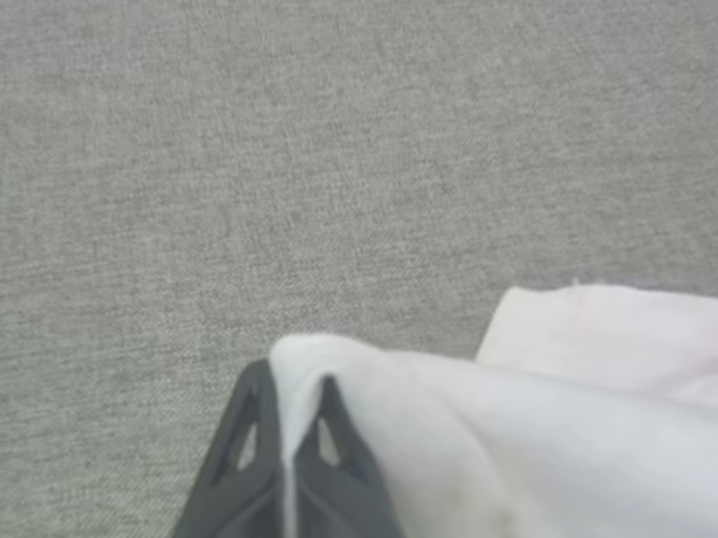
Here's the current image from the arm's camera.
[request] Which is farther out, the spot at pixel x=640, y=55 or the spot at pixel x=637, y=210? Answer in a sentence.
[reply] I think the spot at pixel x=640, y=55.
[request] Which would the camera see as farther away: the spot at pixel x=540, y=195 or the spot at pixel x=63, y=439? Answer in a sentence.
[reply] The spot at pixel x=540, y=195, it's more distant.
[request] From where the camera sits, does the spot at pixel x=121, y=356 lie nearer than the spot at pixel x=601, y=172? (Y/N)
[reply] Y
